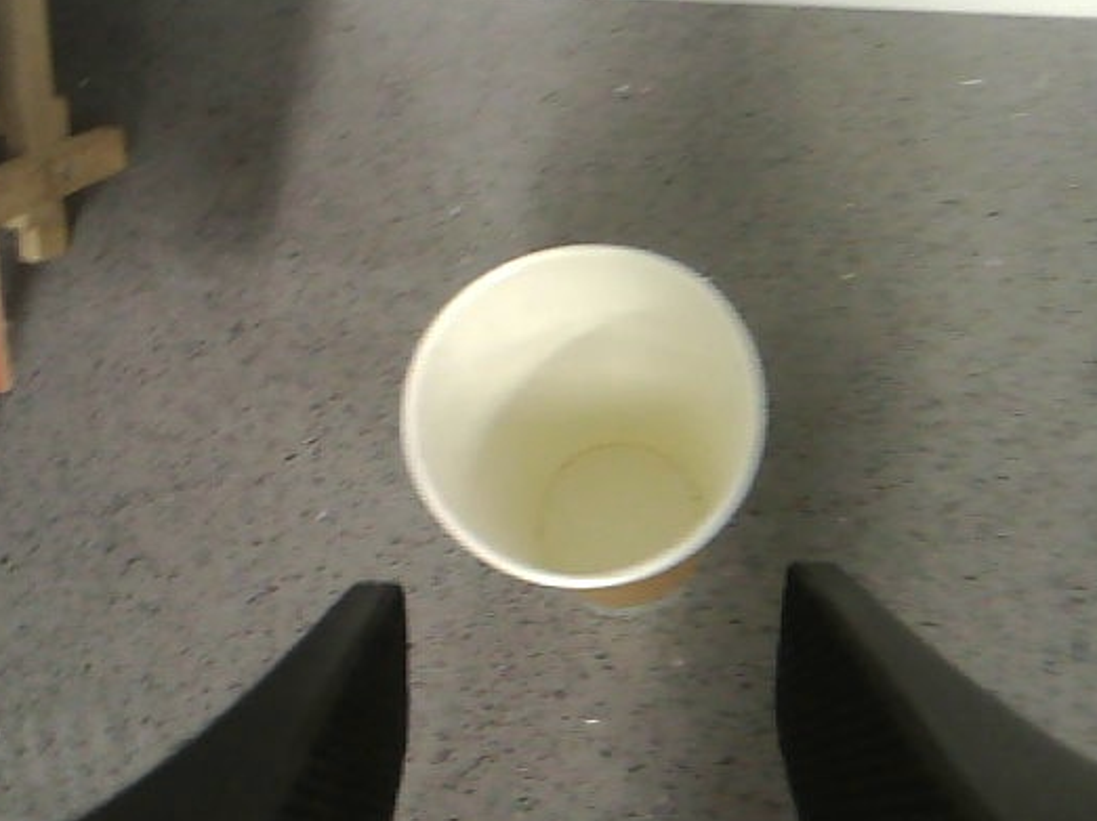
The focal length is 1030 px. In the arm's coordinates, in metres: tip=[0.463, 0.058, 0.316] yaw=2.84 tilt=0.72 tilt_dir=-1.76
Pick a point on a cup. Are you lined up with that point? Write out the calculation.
Cup: at (585, 391)
Spot straight below the gripper: (644, 706)
Offset right in the image ~ -0.015 m
Offset up in the image ~ 0.093 m
Image right, in the arm's axes = (cos(yaw), sin(yaw)) = (cos(2.84), sin(2.84)) = (-0.955, 0.297)
Image up, in the arm's axes = (-sin(yaw), cos(yaw)) = (-0.297, -0.955)
Move = offset right * image right + offset up * image up = -0.015 * (-0.955, 0.297) + 0.093 * (-0.297, -0.955) = (-0.013, -0.093) m
Target = tip + move = (0.463, 0.058) + (-0.013, -0.093) = (0.450, -0.035) m
Distance to move = sqrt((-0.013)**2 + (-0.093)**2) = 0.094 m
Lined up (within 0.02 m)? 0.094 >= 0.02, so no
